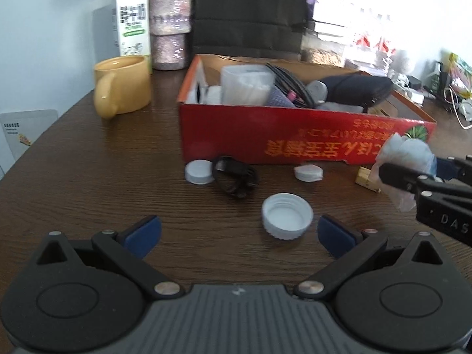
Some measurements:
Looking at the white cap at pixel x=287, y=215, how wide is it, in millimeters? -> 42 mm
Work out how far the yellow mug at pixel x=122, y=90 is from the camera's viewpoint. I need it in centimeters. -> 33.3 cm
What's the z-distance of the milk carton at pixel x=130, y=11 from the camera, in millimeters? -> 425 mm
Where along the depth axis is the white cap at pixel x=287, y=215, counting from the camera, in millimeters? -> 196 mm
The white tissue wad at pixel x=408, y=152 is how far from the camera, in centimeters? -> 16.4 cm
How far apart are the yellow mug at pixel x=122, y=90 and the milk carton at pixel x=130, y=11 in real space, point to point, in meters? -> 0.239 m
